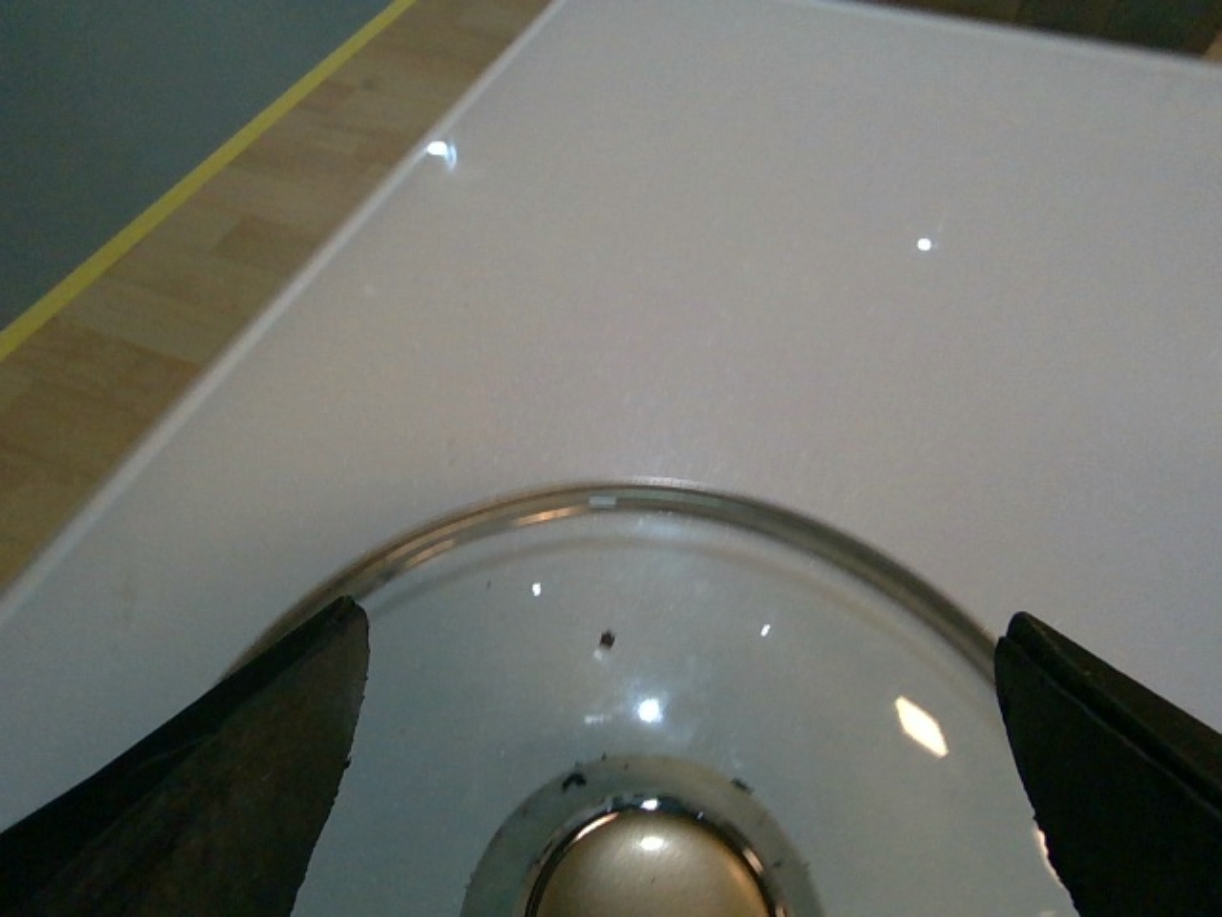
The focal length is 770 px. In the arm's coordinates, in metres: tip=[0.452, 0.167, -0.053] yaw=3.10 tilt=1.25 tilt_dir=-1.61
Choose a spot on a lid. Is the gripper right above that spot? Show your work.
Lid: pixel (631, 633)
Where the gripper would land: (631, 859)
Offset right in the image ≈ 0.000 m
Offset up in the image ≈ 0.057 m
Image right, in the arm's axes = (cos(yaw), sin(yaw)) = (cos(3.10), sin(3.10)) = (-0.999, 0.042)
Image up, in the arm's axes = (-sin(yaw), cos(yaw)) = (-0.042, -0.999)
Move = offset right × image right + offset up × image up = 0.000 × (-0.999, 0.042) + 0.057 × (-0.042, -0.999) = (-0.002, -0.057) m
New position = tip + move = (0.452, 0.167) + (-0.002, -0.057) = (0.450, 0.110) m
Length of the move = √((-0.002)² + (-0.057)²) = 0.057 m
Lined up (within 0.02 m)? 0.057 ≥ 0.02, so no
